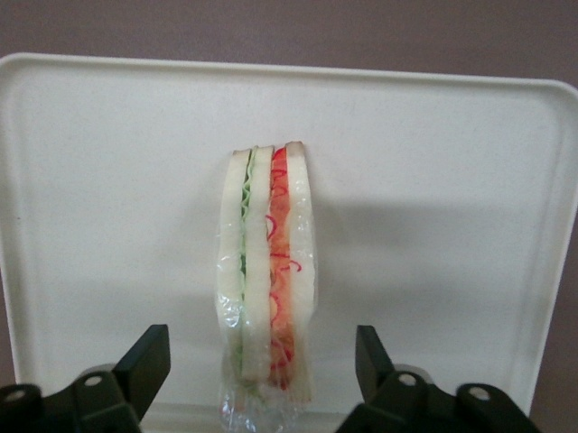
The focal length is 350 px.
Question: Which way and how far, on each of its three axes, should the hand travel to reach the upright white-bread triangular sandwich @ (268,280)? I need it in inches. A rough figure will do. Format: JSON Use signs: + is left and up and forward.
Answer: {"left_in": 0, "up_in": 1, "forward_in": 0}

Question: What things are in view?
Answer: Wrapped sandwich, white tray, table surface, black gripper fingers

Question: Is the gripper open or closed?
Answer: The gripper is open, with its two fingers apart.

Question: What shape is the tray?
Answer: The tray is a rectangle with rounded corners.

